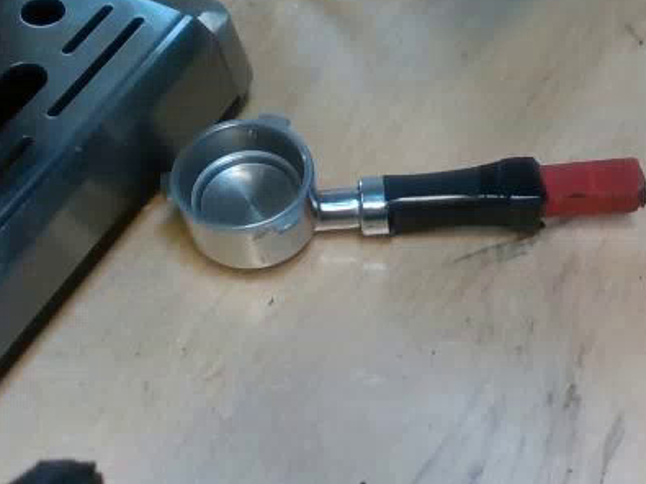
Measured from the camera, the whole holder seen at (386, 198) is 43.3 centimetres away.
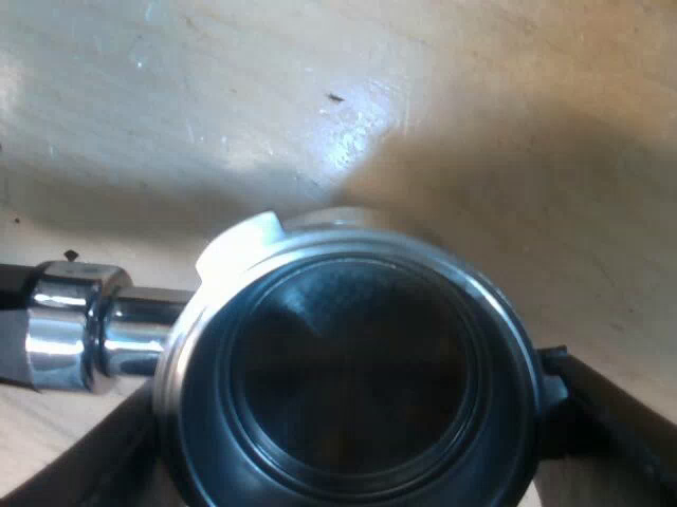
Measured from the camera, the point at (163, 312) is 12.5 centimetres away.
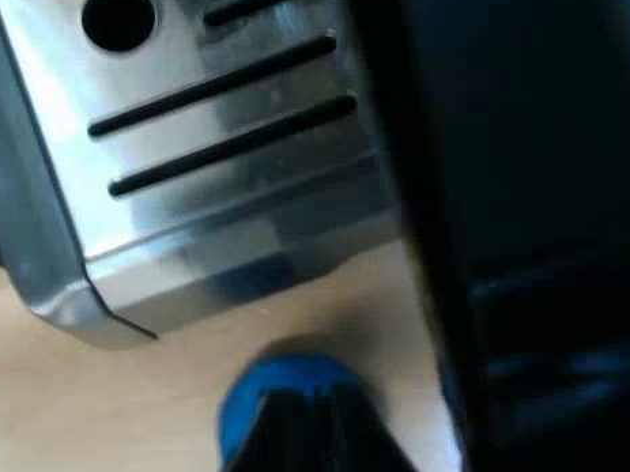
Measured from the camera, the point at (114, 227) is 20.7 centimetres away.
